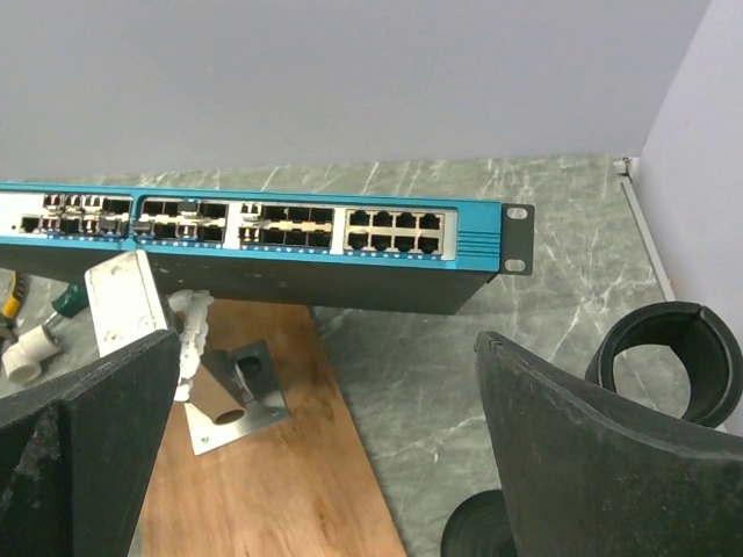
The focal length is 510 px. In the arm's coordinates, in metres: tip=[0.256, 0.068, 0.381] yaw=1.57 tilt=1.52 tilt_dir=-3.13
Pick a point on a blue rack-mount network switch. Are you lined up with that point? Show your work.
Blue rack-mount network switch: pixel (366, 252)
Going straight down, the gripper lands at: (390, 547)
Gap right in the picture ≈ 0.006 m, ignoring height (the point only appears left of the landing spot because of the viewpoint)
Gap up in the picture ≈ 0.121 m
Picture right, in the arm's axes = (cos(yaw), sin(yaw)) = (cos(1.57), sin(1.57)) = (0.001, 1.000)
Picture up, in the arm's axes = (-sin(yaw), cos(yaw)) = (-1.000, 0.001)
Move = gap right · picture right + gap up · picture up = 0.006 · (0.001, 1.000) + 0.121 · (-1.000, 0.001) = (-0.121, 0.006) m
Goal = tip + move = (0.256, 0.068) + (-0.121, 0.006) = (0.135, 0.074) m
Distance to move = √((-0.121)² + 0.006²) = 0.121 m
Lined up (within 0.02 m)? 0.121 ≥ 0.02, so no
